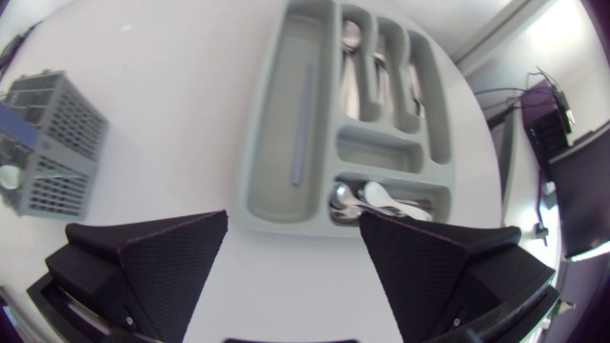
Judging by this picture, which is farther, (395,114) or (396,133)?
(395,114)

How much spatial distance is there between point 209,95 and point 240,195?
140 mm

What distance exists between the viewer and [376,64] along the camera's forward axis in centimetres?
31.6

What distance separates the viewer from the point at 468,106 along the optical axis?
37.7cm

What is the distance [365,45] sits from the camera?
0.972 feet

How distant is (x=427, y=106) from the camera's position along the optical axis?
31.2 cm

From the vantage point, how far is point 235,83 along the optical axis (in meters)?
0.262

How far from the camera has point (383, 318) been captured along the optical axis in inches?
8.58

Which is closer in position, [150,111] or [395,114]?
[150,111]

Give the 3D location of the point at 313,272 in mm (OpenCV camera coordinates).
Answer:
(19, 126, 220)

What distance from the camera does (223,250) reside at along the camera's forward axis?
0.207 m

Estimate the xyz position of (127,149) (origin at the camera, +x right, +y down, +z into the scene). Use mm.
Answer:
(-208, -14, 208)

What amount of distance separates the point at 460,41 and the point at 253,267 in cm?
94.7

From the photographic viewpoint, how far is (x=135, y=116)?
221 mm

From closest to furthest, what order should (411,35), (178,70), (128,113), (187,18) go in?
(128,113)
(178,70)
(187,18)
(411,35)

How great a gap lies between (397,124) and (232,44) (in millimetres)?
272

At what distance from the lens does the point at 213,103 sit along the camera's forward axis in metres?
0.248

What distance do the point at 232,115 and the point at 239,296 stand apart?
0.685 ft

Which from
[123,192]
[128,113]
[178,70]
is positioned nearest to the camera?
[123,192]

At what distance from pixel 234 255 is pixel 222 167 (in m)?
0.097

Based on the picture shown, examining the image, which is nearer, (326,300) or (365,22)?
(326,300)

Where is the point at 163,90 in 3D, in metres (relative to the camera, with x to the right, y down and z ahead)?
(-0.176, -0.092, 0.238)

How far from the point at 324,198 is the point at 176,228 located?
16.2 centimetres
